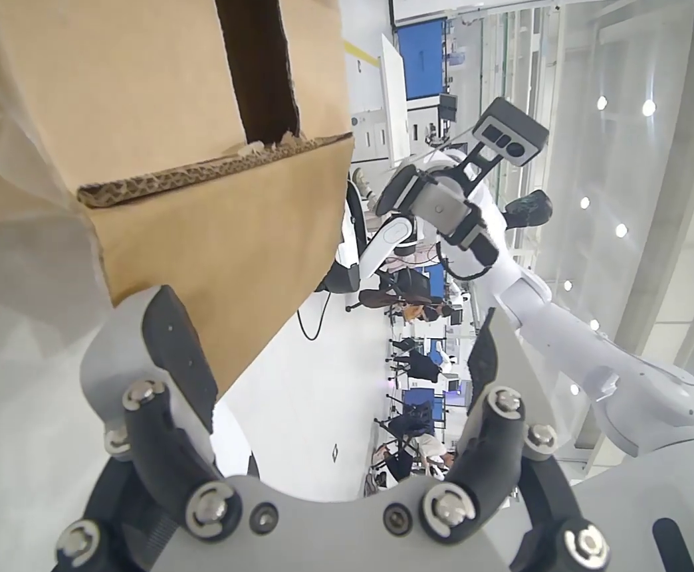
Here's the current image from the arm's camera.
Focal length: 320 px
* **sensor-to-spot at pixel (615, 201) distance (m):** 6.1
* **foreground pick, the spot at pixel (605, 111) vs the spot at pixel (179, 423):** spot at pixel (179, 423)
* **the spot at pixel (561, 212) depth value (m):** 6.7
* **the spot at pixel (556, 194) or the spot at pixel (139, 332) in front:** spot at pixel (139, 332)
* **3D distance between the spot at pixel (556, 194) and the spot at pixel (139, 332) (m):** 8.1
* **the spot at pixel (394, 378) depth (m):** 5.9
